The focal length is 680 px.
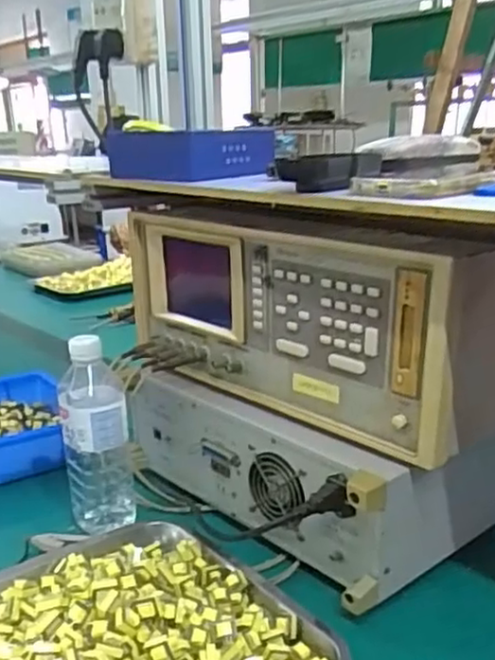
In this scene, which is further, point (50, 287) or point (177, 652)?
point (50, 287)

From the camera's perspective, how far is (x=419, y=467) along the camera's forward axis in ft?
1.794

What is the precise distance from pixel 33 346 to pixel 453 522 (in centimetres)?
111.8

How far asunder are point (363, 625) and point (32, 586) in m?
0.286

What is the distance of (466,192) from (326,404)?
22.1 centimetres

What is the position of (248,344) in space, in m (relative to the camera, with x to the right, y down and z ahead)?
(0.001, 0.015, 0.690)

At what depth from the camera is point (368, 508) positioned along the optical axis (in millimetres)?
540

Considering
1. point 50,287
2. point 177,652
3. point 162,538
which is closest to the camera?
point 177,652

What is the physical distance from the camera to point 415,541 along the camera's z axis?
60.0 centimetres

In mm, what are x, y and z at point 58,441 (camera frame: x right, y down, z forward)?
(-236, 140, 842)

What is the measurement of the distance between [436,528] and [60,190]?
24.79 inches

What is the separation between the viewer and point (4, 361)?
5.064 feet

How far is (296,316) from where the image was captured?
24.83 inches

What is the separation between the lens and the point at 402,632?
21.79 inches

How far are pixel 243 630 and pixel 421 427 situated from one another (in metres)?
0.219

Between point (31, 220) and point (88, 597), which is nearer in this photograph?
point (88, 597)

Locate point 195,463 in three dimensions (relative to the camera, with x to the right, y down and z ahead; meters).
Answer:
(-0.059, 0.151, 0.755)

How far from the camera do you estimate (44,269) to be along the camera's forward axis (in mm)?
2064

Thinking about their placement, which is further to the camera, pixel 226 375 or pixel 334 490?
pixel 226 375

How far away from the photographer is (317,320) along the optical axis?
612 millimetres

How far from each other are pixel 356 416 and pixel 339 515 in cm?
9.0

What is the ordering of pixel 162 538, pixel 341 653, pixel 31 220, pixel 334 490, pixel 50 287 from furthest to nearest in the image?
pixel 31 220
pixel 50 287
pixel 162 538
pixel 334 490
pixel 341 653

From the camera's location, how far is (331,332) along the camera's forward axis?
60.0 cm
